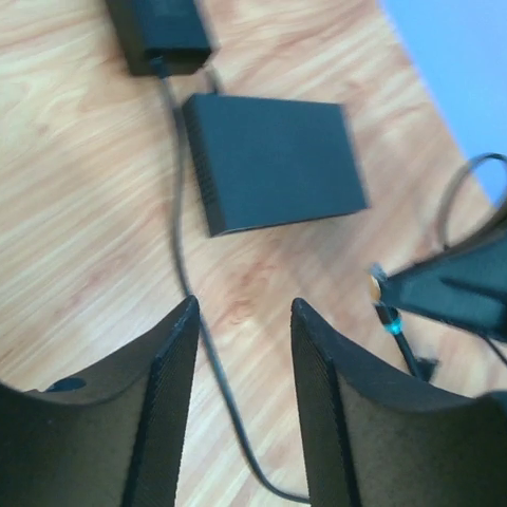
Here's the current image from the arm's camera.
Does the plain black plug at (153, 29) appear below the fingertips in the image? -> No.
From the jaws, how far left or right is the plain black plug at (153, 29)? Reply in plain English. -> The lateral offset of the plain black plug at (153, 29) from the gripper fingertips is 6.0 centimeters left.
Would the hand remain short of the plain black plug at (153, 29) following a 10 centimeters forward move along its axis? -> Yes
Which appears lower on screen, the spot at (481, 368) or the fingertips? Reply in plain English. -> The spot at (481, 368) is lower in the picture.
